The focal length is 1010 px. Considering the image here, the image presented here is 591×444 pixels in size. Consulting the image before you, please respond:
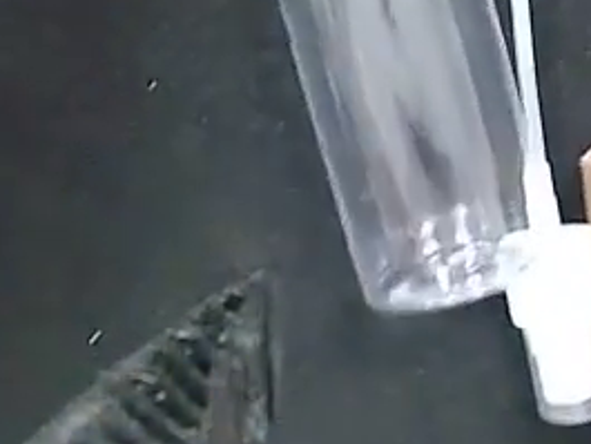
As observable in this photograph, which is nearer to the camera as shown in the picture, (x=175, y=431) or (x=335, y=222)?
(x=175, y=431)

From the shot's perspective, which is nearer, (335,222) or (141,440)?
(141,440)

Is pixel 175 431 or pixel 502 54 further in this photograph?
pixel 502 54

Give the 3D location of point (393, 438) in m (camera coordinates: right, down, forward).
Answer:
(0.023, 0.051, 0.240)

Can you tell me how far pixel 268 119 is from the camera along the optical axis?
0.741 feet

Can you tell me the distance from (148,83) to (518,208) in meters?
0.085

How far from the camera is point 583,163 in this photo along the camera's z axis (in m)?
0.224

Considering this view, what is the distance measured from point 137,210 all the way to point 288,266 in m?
0.036

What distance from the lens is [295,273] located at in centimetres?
23.2

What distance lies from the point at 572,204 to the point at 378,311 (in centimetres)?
5.1

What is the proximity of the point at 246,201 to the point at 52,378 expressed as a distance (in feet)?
0.193

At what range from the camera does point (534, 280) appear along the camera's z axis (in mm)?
218

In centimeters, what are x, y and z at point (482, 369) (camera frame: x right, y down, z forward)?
(4.4, 3.5, 23.7)

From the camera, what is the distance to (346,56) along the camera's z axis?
0.194 m

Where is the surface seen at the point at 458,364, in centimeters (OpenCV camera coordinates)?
(3.8, 3.3, 23.7)

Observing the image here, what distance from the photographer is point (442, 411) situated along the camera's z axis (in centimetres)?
23.9

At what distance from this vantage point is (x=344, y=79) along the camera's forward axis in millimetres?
196

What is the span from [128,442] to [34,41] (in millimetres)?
138

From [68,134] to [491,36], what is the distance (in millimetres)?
94

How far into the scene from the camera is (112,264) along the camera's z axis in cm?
23.1

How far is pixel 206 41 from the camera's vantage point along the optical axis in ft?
0.730
